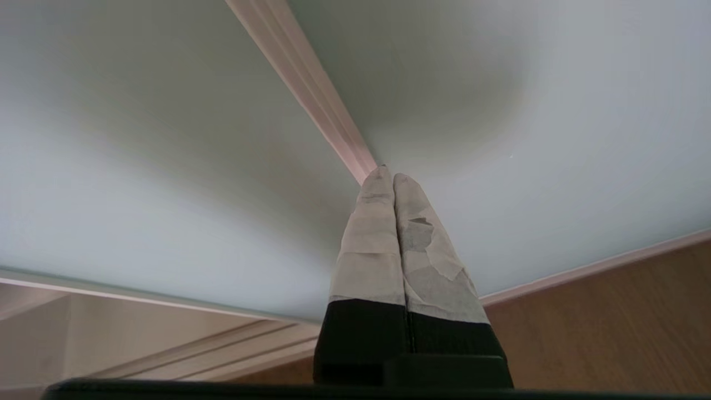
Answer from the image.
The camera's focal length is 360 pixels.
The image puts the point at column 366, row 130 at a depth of 20.4 cm.
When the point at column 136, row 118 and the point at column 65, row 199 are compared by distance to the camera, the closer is the point at column 136, row 118.
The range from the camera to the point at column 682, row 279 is 75.0 cm.
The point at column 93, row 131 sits 17.4 cm from the camera.
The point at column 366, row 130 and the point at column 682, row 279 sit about 90.3 cm from each other.
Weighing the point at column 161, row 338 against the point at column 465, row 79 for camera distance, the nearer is the point at column 465, row 79.
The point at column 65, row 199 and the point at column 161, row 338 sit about 87.7 cm from each other.
